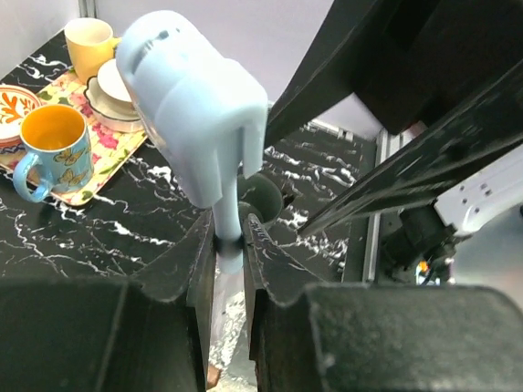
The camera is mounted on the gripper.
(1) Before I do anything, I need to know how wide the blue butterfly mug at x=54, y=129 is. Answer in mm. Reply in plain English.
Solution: For the blue butterfly mug at x=54, y=129, the width is 83mm.
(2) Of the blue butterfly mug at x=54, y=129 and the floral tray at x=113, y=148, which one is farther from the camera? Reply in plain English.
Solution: Comparing the floral tray at x=113, y=148 with the blue butterfly mug at x=54, y=129, the object at greater depth is the floral tray.
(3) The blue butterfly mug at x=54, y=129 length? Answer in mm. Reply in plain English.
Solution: The estimated length of the blue butterfly mug at x=54, y=129 is 130mm.
